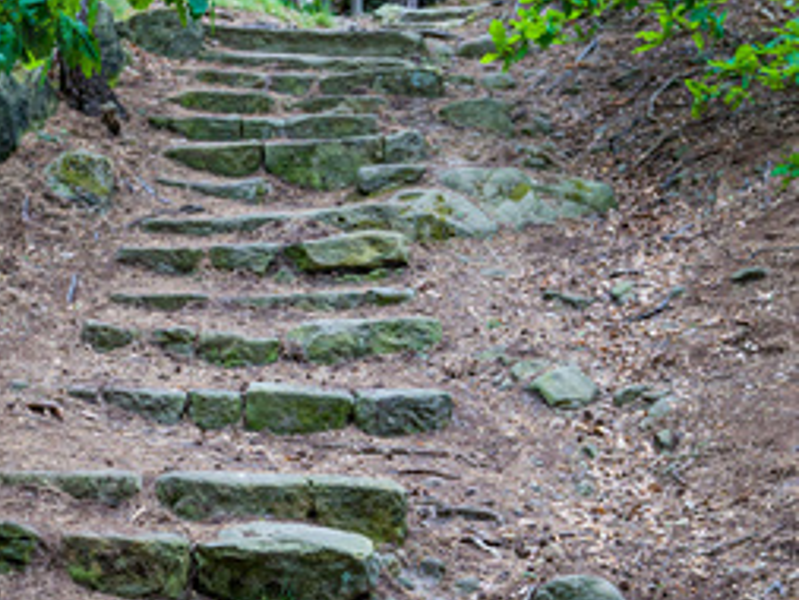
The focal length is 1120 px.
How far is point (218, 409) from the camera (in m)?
5.55
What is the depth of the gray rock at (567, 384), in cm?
587.1
